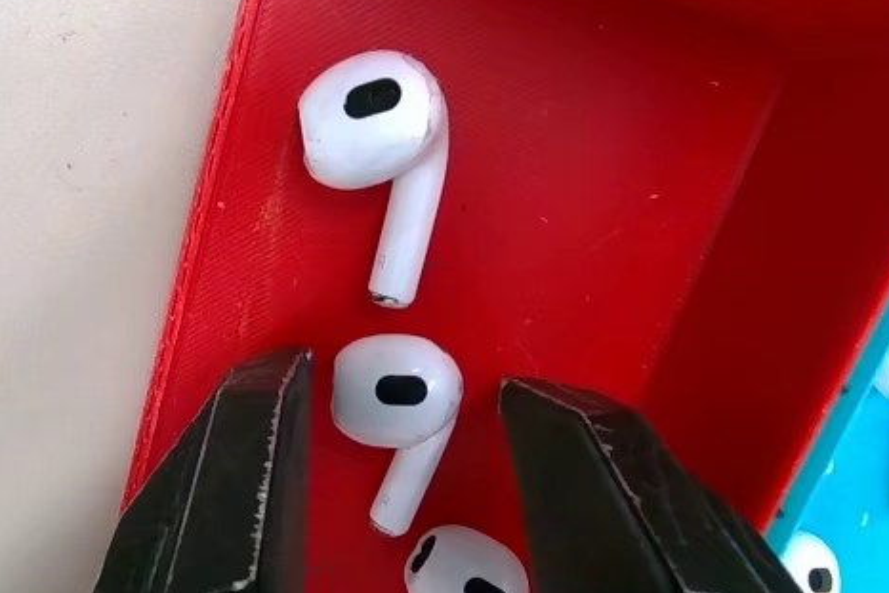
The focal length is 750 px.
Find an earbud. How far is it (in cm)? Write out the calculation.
Location: (374, 119)
Edge pixels: (364, 55), (400, 306)
Span in the image = √((400 − 364)² + (306 − 55)²) = 254 px
Actual span ≈ 2.9 cm
Distance = focal length × actual span / span in the image = 750 × 2.9 / 254 = 8.6 cm
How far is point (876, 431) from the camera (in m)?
0.118
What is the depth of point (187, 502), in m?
0.070
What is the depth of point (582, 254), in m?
0.101
